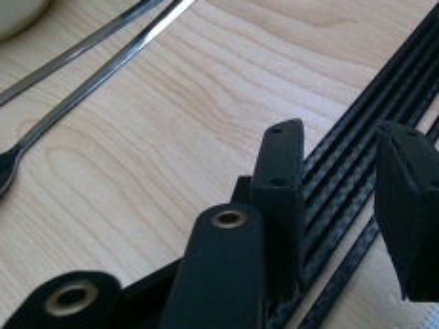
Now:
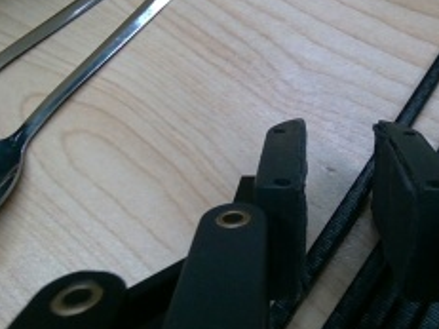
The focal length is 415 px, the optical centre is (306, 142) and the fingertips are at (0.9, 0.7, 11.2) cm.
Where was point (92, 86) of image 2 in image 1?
[73, 114]
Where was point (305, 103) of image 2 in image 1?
[233, 125]
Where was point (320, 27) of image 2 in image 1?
[251, 68]
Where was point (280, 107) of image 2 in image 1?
[214, 128]
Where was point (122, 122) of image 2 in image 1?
[94, 140]
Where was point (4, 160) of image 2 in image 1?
[1, 168]
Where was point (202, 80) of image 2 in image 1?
[157, 109]
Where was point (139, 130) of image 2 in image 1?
[106, 146]
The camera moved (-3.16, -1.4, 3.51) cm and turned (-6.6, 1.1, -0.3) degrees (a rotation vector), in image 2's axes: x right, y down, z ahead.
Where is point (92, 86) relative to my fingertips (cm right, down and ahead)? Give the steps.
Same point in image 1: (73, 114)
Lens distortion: small
With the camera's turn undone = (73, 114) rotated by (6.6, -1.1, 0.3) degrees = (59, 64)
Shift in x = 59 - 92 = -33 px
Pixels from centre = 59 - 306 = -247 px
Depth = (focal length * move right - pixels from centre * move ahead) / shift = (415 * (-3.16) - (-247) * 3.51) / (-33) = (-1311.4 - (-866.97)) / (-33) = -444.43 / (-33) = 13.5 cm
Right of the camera = (x - centre x) * depth / focal length = (92 - 306) * 13.5 / 415 = -7.0 cm
Down from the camera = (y - centre y) * depth / focal length = (86 - 142) * 13.5 / 415 = -1.8 cm
From the fingertips = (right, down, depth) - fingertips = (-7.0, -1.8, 13.5) - (0.9, 0.7, 11.2) = (-7.9, -2.5, 2.3) cm
Would closing now pinch that exact spot? no
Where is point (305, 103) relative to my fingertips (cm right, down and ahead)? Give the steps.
Same point in image 1: (233, 125)
Lens distortion: small
With the camera's turn undone = (233, 125) rotated by (6.6, -1.1, 0.3) degrees = (224, 76)
Shift in x = 224 - 305 = -81 px
Pixels from centre = 224 - 306 = -82 px
Depth = (focal length * move right - pixels from centre * move ahead) / shift = (415 * (-3.16) - (-82) * 3.51) / (-81) = (-1311.4 - (-287.82)) / (-81) = -1023.58 / (-81) = 12.6 cm
Right of the camera = (x - centre x) * depth / focal length = (305 - 306) * 12.6 / 415 = 0.0 cm
Down from the camera = (y - centre y) * depth / focal length = (103 - 142) * 12.6 / 415 = -1.2 cm
From the fingertips = (right, down, depth) - fingertips = (0.0, -1.2, 12.6) - (0.9, 0.7, 11.2) = (-0.9, -1.9, 1.4) cm
Would closing now pinch that exact spot? no
